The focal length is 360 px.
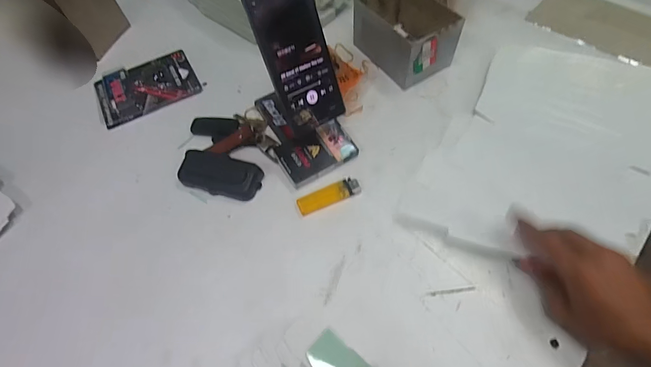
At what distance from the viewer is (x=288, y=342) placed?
0.36 meters

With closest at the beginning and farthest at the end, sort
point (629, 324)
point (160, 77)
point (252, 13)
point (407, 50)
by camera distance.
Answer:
1. point (629, 324)
2. point (252, 13)
3. point (407, 50)
4. point (160, 77)

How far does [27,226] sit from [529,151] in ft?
2.09

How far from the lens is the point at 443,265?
0.40 metres

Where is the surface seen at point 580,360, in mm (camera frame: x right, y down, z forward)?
(244, 169, 342)

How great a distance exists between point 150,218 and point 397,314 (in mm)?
314

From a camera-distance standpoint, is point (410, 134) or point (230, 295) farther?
point (410, 134)

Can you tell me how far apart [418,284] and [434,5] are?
0.41 m

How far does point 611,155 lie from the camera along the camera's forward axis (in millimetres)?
448

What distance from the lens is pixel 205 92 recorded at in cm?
56.9

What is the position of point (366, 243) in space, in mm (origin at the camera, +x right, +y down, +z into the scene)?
(48, 70, 419)

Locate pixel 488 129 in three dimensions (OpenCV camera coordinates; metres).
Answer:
(0.221, -0.073, 0.484)

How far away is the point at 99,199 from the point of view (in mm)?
447

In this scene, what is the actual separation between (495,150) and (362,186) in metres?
0.18

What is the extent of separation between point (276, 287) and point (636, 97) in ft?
1.77

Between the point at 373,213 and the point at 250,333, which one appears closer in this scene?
the point at 250,333

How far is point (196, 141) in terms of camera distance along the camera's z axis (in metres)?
0.51

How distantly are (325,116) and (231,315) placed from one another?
0.25 metres

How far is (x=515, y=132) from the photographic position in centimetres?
47.8

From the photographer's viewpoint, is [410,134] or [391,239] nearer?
[391,239]

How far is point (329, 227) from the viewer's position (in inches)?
17.03

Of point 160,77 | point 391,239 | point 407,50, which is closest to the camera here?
point 391,239

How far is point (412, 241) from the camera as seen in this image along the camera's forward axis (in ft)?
1.36
